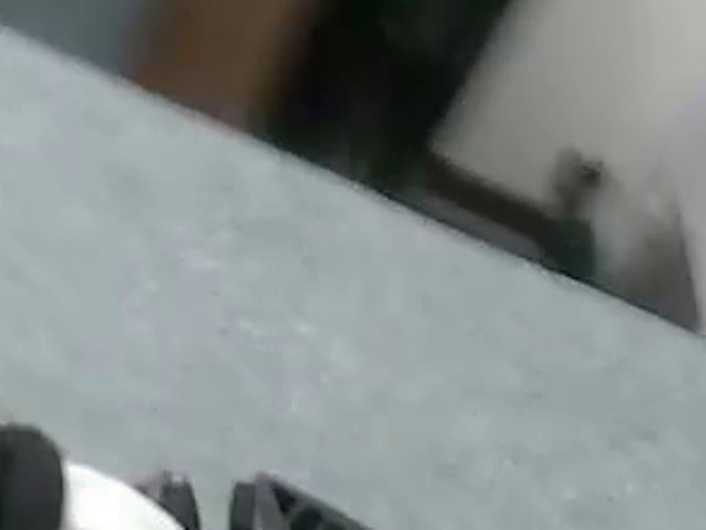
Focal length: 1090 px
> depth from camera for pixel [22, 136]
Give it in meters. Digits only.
0.453
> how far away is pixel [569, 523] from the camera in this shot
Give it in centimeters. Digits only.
42.0
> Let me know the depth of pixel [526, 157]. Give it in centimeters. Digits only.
186.3
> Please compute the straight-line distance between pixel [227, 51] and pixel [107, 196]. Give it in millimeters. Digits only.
854
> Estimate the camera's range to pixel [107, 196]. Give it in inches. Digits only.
17.6
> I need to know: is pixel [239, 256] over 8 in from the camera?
Yes
